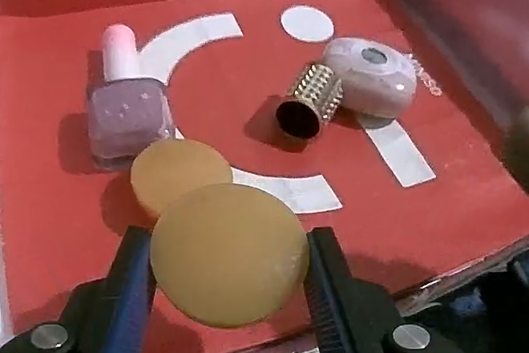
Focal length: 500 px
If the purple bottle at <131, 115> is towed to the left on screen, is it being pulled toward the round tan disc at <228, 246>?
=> no
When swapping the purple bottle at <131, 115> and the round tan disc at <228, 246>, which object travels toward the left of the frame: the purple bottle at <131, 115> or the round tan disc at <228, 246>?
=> the round tan disc
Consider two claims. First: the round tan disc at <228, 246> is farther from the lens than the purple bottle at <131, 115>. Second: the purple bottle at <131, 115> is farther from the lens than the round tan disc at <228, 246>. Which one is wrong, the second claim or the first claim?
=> the first claim
